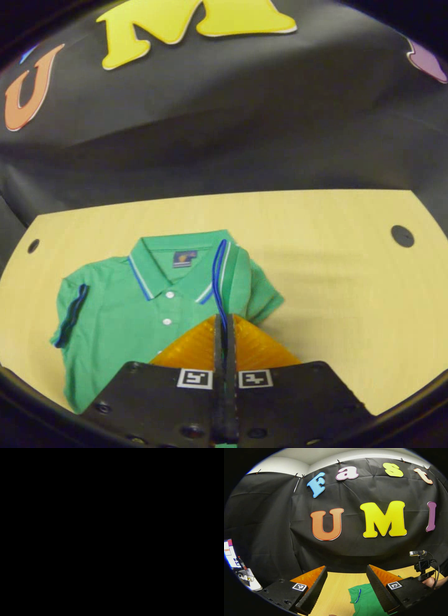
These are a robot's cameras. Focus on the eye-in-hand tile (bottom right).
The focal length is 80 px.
is the camera less than 700 millimeters away from the pale wooden bench at (337, 587)
Yes or no? Yes
i need the depth for the spot at (346, 586)
Report lengths in mm. Roughly is fine. Approx. 342 millimeters
depth of the spot at (315, 573)
Report lengths in mm. Roughly is fine. Approx. 105 millimeters
What's the camera depth reading for the spot at (337, 586), in mm? Roughly is fine. Approx. 351 millimeters
So how far away from us is the spot at (311, 581) in this picture, in mm? Roughly is fine. Approx. 80 millimeters
Of the two, the spot at (326, 584) and the spot at (299, 580), which is closest to the camera? The spot at (299, 580)
Tell me how far it is between the spot at (337, 586) and the pale wooden bench at (337, 587). Report lengths in mm. Roughly is fine. Approx. 17 millimeters
Camera distance of the spot at (403, 574), in mm? Roughly is fine. Approx. 262 millimeters
